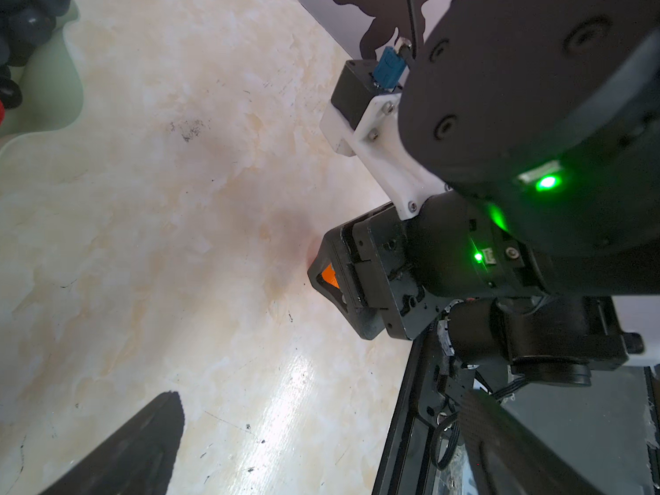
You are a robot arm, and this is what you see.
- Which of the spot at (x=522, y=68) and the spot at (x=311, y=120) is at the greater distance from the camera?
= spot at (x=311, y=120)
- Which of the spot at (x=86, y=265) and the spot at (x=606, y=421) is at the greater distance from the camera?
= spot at (x=606, y=421)
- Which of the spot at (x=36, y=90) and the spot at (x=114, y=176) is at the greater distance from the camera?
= spot at (x=114, y=176)
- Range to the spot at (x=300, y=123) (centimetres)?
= 32.7
